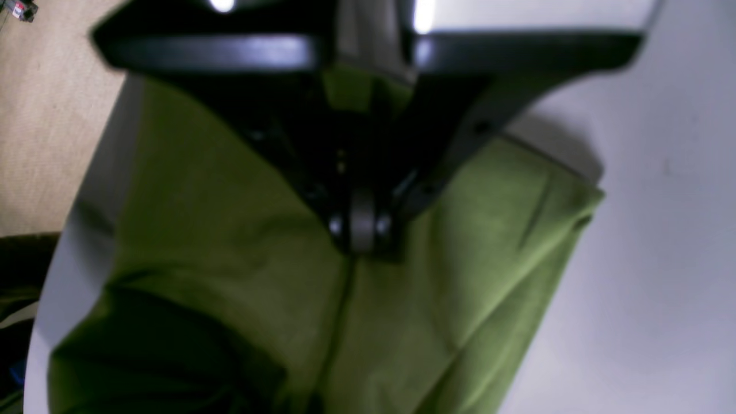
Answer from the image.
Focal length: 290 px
- distance between pixel (x=21, y=113) and pixel (x=34, y=151) (inches): 4.6
- pixel (x=653, y=219) to pixel (x=647, y=203) dist (inches): 0.2
- pixel (x=25, y=180) depth estimate (inches): 32.5
- pixel (x=21, y=113) observed depth (inches): 31.7
- farther of pixel (x=653, y=219) and pixel (x=34, y=151): pixel (x=34, y=151)
- estimated depth of pixel (x=635, y=140) (inches): 4.0
